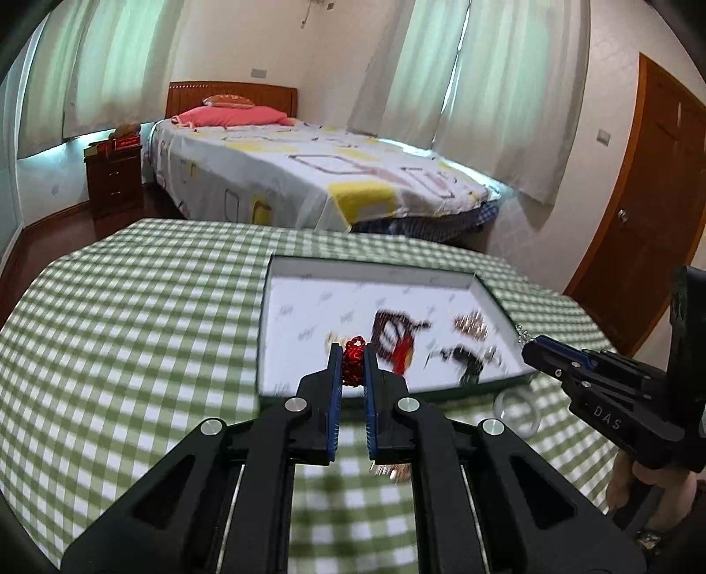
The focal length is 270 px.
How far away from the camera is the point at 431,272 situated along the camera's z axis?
410 millimetres

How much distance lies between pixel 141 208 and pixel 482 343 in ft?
7.094

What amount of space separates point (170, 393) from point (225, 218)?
2.450 feet

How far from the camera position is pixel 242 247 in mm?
403

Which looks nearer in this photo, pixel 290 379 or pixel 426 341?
pixel 290 379

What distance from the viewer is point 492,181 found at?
1501 mm

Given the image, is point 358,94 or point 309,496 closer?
point 309,496

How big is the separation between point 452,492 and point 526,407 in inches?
11.96

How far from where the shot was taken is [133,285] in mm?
279

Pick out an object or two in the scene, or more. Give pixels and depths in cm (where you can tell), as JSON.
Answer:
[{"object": "nightstand", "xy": [115, 177]}, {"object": "red knotted charm", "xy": [353, 364], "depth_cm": 11.5}, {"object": "jade bangle", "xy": [516, 409]}, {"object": "green checked cloth", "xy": [133, 331], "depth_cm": 22.5}, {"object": "gold chain", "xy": [393, 471]}, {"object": "green tray", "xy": [437, 377], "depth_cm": 27.7}]

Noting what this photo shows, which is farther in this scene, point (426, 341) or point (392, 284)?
point (392, 284)

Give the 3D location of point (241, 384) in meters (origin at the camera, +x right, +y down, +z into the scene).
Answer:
(-0.103, 0.091, 0.223)

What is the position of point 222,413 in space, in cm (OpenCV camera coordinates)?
(-11.2, 10.9, 19.4)

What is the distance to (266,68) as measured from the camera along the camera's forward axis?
189.8cm

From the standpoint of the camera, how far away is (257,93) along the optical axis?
1979 mm

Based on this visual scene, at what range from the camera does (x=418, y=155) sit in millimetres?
1604

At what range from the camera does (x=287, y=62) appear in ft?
6.554

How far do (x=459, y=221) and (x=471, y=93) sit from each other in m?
0.970
